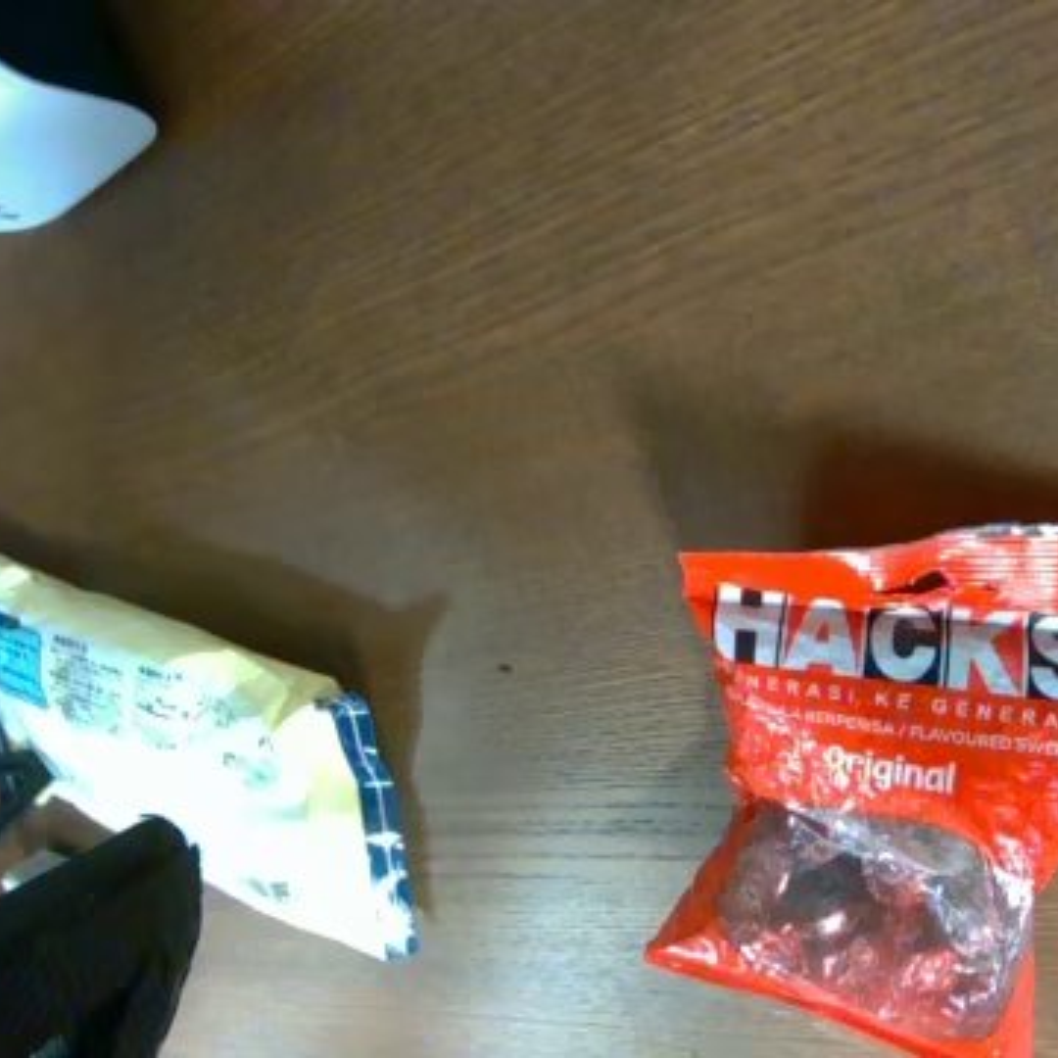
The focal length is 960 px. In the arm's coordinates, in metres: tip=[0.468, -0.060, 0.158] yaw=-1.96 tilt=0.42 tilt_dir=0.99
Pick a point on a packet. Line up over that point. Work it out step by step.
Packet: pixel (192, 733)
Where the gripper would land: (917, 460)
Offset right in the image ~ -0.241 m
Offset up in the image ~ -0.126 m
Image right, in the arm's axes = (cos(yaw), sin(yaw)) = (cos(-1.96), sin(-1.96)) = (-0.379, -0.925)
Image up, in the arm's axes = (-sin(yaw), cos(yaw)) = (0.925, -0.379)
Move = offset right * image right + offset up * image up = -0.241 * (-0.379, -0.925) + (-0.126) * (0.925, -0.379) = (-0.025, 0.271) m
Goal = tip + move = (0.468, -0.060) + (-0.025, 0.271) = (0.443, 0.211) m
Distance to move = sqrt((-0.025)**2 + 0.271**2) = 0.272 m
Lined up already (within 0.02 m)? 0.272 >= 0.02, so no
